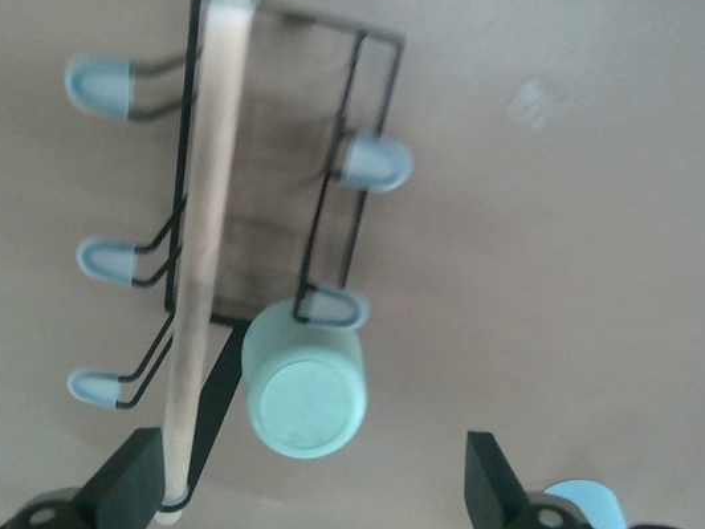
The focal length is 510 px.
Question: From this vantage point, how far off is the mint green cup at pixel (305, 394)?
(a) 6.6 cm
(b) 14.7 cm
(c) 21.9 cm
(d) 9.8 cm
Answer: c

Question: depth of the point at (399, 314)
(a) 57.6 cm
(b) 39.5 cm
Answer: b

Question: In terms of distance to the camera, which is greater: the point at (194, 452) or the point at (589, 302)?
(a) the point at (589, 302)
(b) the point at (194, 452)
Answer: a

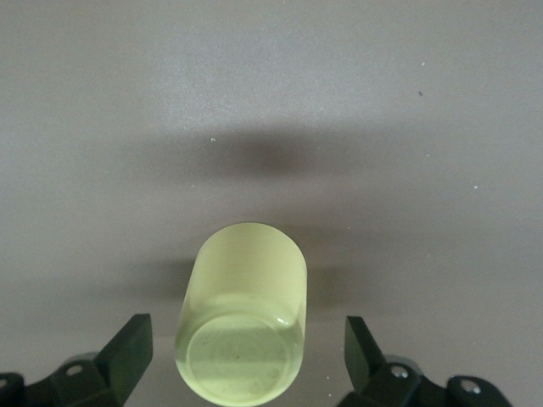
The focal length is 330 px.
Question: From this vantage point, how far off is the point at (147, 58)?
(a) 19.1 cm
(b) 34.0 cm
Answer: a

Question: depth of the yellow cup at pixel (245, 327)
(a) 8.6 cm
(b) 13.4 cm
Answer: b

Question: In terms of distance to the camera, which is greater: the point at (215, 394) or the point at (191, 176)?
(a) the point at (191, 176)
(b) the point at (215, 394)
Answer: a

